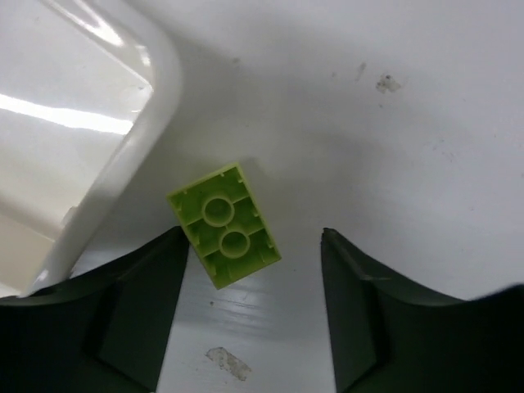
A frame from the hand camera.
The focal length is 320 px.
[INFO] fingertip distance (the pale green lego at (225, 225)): 0.7in.
